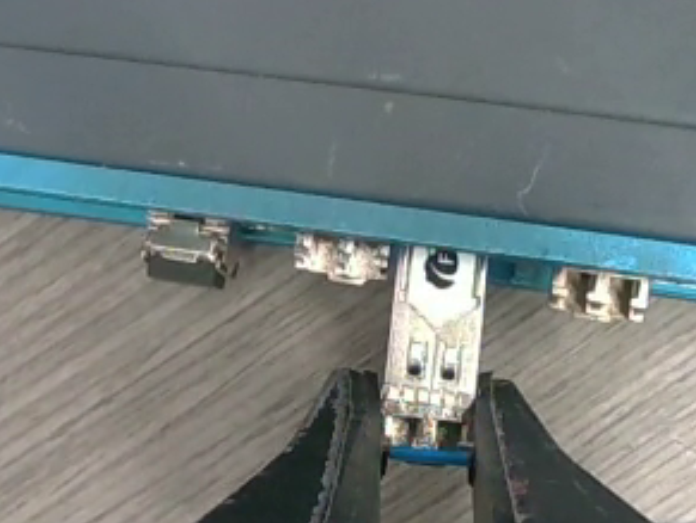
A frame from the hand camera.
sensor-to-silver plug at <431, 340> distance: 13.4cm.
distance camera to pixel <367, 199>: 13.0cm.
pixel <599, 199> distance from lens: 12.4cm.
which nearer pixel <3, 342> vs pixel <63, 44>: Pixel <63, 44>.
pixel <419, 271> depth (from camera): 13.6cm.
